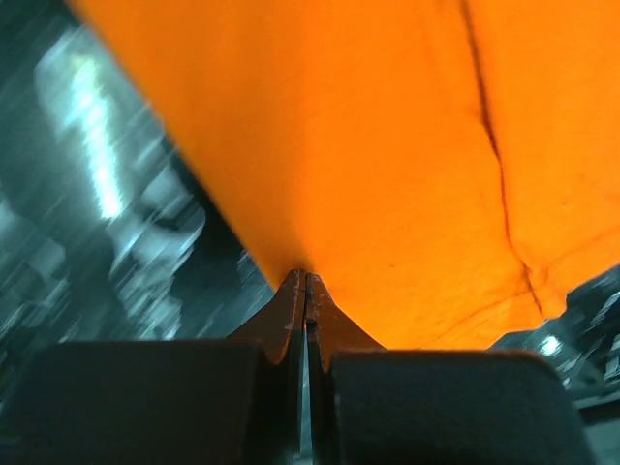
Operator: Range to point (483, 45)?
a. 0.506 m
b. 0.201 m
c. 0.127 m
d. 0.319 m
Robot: c
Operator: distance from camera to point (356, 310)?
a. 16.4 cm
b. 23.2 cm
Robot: a
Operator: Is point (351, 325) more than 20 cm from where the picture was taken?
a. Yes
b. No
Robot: b
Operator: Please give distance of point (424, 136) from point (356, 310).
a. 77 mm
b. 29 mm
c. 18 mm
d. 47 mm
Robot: a
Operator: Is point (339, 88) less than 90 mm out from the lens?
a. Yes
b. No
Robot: b
